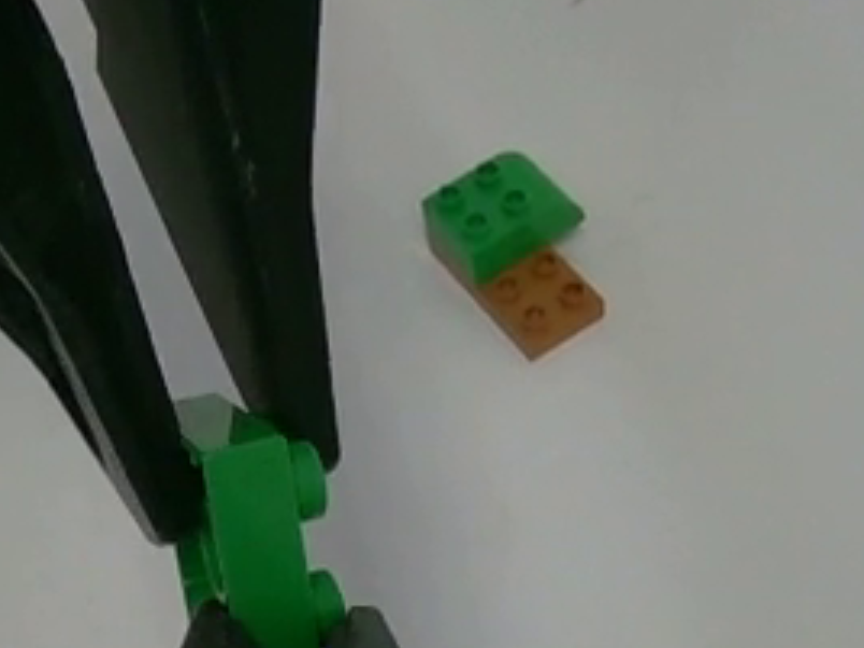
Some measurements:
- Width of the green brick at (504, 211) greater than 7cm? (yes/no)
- no
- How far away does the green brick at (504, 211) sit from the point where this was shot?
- Roughly 43.2cm.
